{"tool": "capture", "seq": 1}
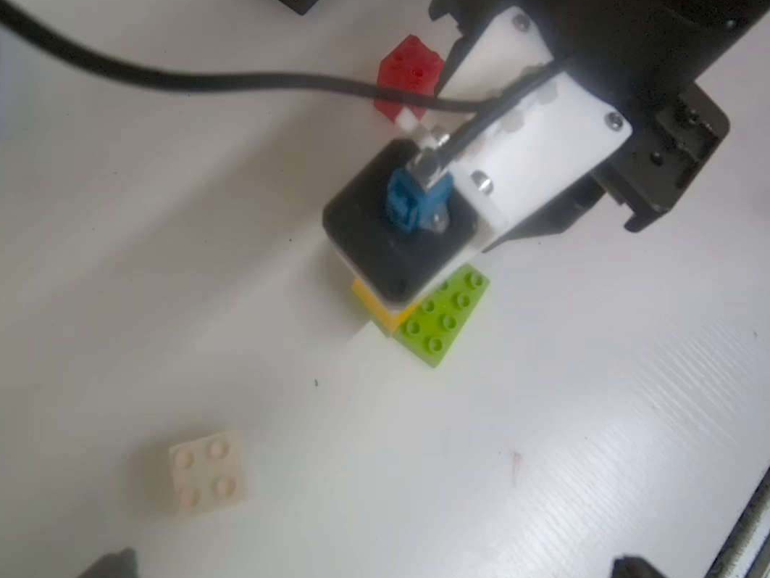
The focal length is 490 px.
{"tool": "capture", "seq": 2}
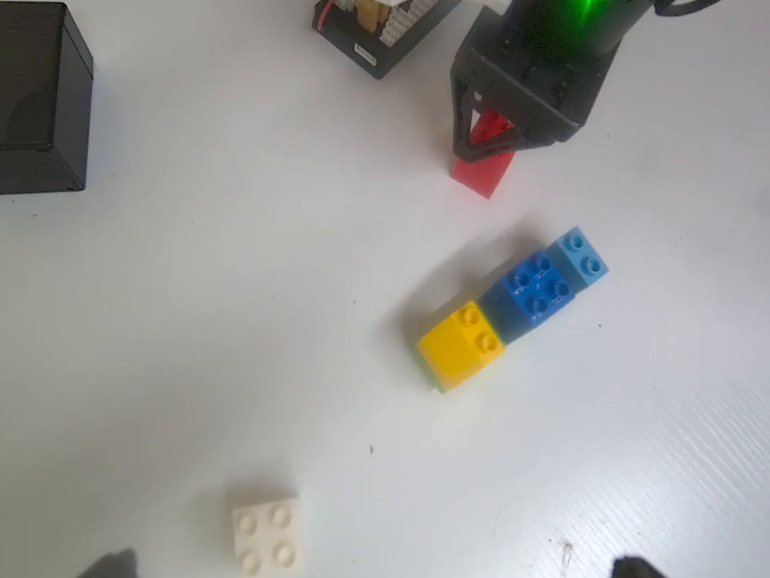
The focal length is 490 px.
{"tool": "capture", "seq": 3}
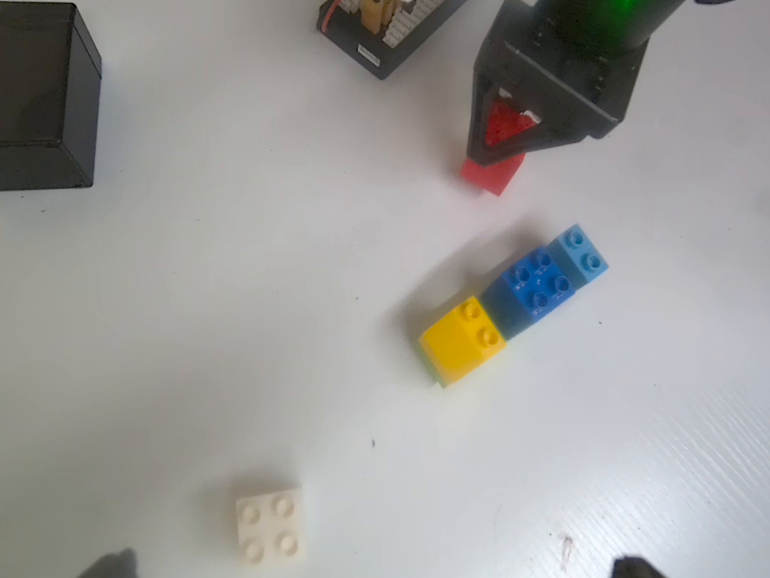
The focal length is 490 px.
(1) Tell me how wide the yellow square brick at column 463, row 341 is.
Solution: Approximately 0.044 metres.
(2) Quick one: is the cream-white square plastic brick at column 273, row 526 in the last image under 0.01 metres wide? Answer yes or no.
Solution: No
